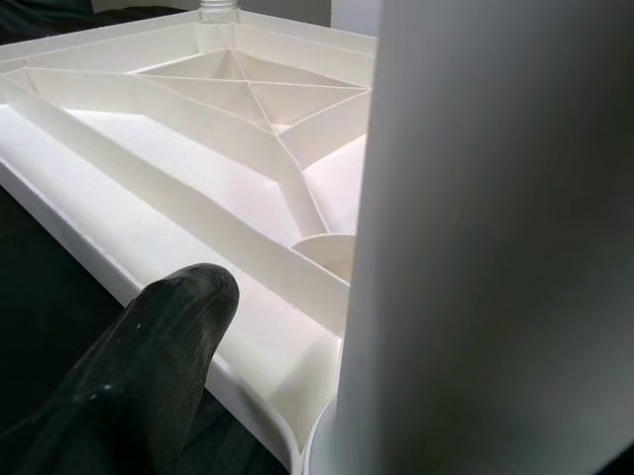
### I'd like the distance from the camera to the spot at 526,102. In centimetres, please.
Approx. 5.4 centimeters

### which is deeper the leg at 494,237 or the spot at 118,207
The spot at 118,207

### Does the camera see the spot at 308,354 from a shorter distance than the spot at 555,164?
No

### How far is the spot at 207,252 from me, looking through this camera? In centimetres, please.
Approx. 16.1 centimeters

### Looking at this photo, what's the depth of the spot at 449,307? In centimetres, please.
Approx. 5.8 centimeters

### How far does the camera sit from the spot at 431,142? In centimetres, please.
Approx. 6.8 centimeters

